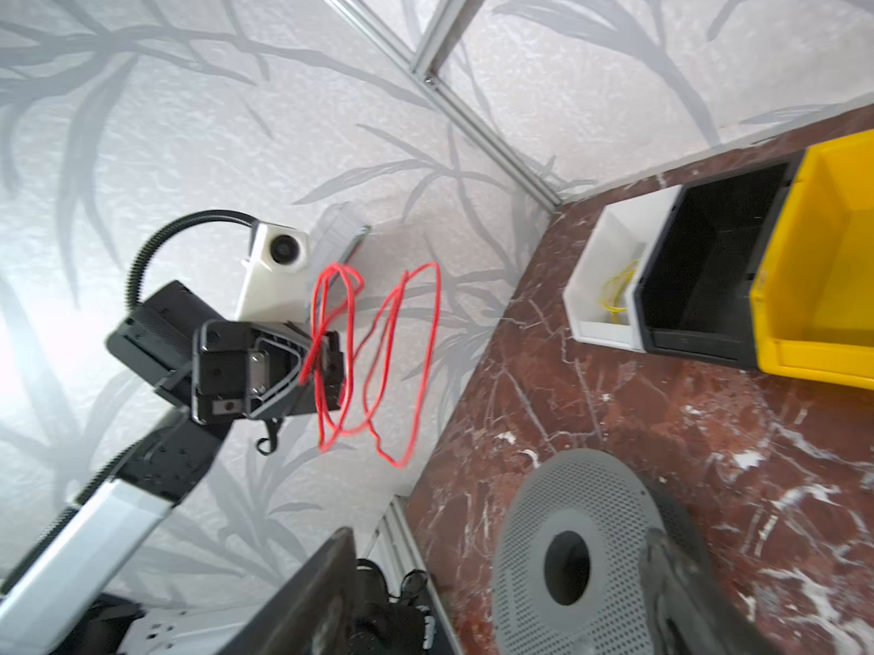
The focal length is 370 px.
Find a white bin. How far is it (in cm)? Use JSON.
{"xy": [601, 336], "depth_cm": 48.1}
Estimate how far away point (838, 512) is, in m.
0.259
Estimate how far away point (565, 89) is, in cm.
61.7
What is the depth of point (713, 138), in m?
0.551
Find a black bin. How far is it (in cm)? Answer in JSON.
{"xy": [691, 345], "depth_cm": 36.7}
